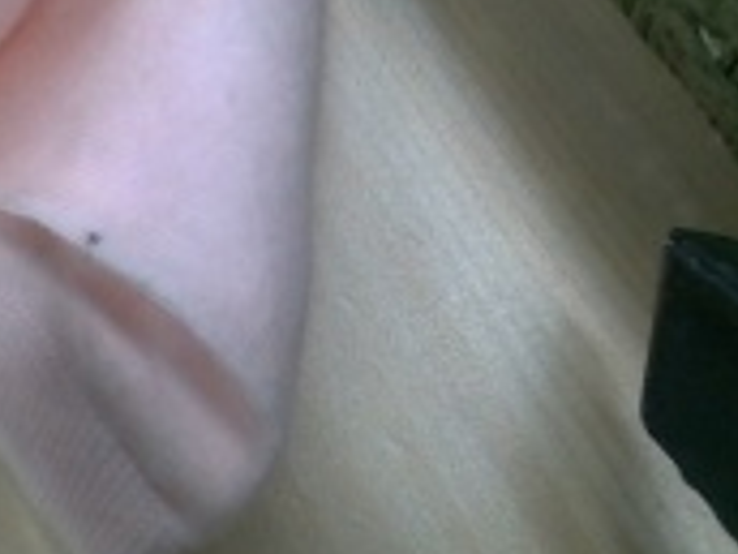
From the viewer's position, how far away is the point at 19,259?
9.9 cm

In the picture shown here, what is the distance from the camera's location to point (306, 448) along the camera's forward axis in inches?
4.71

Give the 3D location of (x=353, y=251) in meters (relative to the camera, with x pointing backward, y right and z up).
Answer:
(-0.127, -0.002, 0.004)

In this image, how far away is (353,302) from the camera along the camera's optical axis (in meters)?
0.12

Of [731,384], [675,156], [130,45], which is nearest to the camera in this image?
[731,384]

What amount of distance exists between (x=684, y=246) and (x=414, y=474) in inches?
1.78

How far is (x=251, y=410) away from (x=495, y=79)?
0.193ft

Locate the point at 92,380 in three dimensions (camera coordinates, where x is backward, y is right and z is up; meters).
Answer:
(-0.114, -0.035, -0.013)

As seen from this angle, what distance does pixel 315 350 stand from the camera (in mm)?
123

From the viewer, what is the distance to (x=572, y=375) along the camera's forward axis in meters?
0.12

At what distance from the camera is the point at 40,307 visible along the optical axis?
0.10 m

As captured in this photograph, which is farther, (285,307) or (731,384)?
(285,307)

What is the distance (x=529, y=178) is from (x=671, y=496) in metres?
0.04

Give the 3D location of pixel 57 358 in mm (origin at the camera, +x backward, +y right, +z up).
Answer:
(-112, -39, -10)

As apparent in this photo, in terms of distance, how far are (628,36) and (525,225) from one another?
32 millimetres

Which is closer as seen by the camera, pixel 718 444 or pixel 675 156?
pixel 718 444

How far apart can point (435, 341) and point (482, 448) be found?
14 mm

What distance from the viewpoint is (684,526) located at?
0.392 feet

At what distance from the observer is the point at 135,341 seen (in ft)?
0.36

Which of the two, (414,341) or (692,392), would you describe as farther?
(414,341)

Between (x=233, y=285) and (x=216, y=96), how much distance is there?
0.02m

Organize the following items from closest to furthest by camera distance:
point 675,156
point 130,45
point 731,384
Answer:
point 731,384 → point 130,45 → point 675,156

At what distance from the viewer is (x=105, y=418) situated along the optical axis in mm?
114
